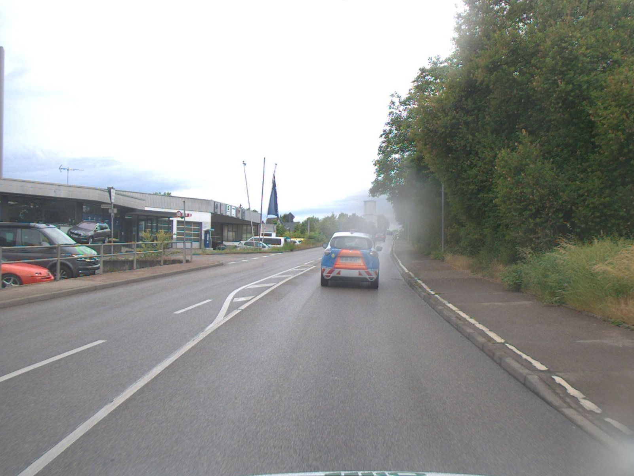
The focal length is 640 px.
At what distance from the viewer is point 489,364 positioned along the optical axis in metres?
7.82

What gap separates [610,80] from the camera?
1620 cm

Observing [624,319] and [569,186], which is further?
[569,186]

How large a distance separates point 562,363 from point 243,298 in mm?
8415

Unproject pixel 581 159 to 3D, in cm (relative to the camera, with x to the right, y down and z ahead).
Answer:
(765, -217, 1823)

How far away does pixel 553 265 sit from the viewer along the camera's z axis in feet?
46.8

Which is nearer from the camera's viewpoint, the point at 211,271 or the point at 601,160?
the point at 601,160

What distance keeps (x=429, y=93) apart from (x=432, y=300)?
10030 millimetres

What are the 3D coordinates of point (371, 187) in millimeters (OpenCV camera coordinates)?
(4197, -3665, 48717)

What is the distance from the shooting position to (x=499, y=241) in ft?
68.8

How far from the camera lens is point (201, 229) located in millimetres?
75785

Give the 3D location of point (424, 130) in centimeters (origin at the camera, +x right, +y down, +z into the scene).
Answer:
(376, -358, 2225)

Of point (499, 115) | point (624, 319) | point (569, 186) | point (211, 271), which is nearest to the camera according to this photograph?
point (624, 319)

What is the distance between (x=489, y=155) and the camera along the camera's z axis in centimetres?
2049

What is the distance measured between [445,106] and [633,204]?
778 centimetres

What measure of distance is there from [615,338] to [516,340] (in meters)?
1.32

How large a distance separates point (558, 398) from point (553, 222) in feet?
43.3

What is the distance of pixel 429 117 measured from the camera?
2178 cm

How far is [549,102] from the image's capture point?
59.6 ft

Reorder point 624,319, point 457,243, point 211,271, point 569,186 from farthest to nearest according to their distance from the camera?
point 457,243, point 211,271, point 569,186, point 624,319

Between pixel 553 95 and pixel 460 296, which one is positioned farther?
pixel 553 95

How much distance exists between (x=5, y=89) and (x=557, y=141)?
14.7m

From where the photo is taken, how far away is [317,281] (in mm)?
20164
